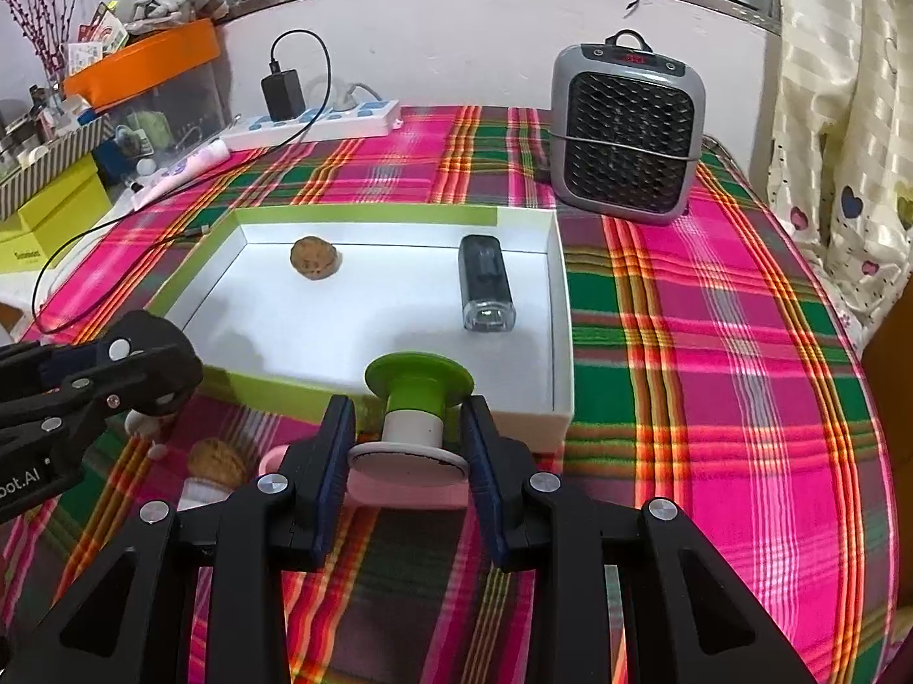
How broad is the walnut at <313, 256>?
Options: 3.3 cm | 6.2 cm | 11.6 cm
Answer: 3.3 cm
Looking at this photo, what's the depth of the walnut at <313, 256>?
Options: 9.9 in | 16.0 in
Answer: 9.9 in
